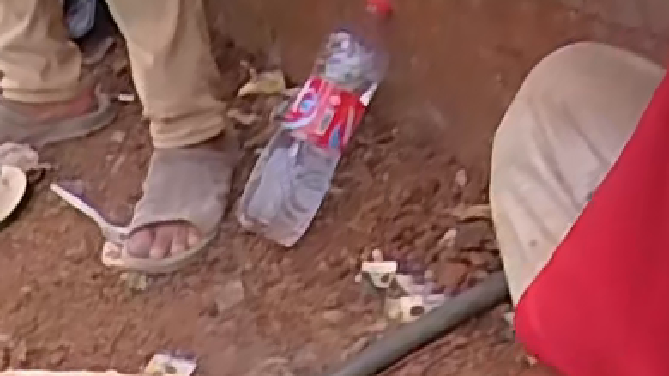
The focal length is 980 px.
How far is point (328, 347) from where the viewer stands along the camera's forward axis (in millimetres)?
996

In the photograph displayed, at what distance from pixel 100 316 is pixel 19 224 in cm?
22.5

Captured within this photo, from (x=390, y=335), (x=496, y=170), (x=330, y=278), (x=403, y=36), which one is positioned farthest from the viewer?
(x=403, y=36)

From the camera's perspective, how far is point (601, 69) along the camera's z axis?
55.5cm

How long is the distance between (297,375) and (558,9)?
46.9cm

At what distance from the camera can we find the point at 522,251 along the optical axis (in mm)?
578

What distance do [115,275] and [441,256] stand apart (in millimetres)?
378

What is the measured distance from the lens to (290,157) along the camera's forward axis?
1177mm

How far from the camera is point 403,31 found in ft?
3.931

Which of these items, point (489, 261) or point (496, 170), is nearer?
point (496, 170)

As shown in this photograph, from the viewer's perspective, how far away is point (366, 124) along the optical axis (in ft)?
4.205

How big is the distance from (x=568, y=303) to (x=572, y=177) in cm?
12.8

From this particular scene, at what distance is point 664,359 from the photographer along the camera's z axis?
372 mm

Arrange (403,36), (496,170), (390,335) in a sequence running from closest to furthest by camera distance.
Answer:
1. (496,170)
2. (390,335)
3. (403,36)

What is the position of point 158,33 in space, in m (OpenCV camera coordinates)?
(-0.211, -0.185, 1.172)

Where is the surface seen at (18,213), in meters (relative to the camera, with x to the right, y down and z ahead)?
(-0.406, 0.033, 1.239)

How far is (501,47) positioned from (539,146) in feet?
1.980

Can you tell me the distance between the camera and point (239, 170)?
1.234m

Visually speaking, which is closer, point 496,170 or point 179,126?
point 496,170

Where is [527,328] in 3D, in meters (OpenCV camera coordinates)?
(0.088, 0.064, 0.447)

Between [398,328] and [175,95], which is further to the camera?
[175,95]

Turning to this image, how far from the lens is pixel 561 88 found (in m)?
0.550

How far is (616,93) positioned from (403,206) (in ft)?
2.142
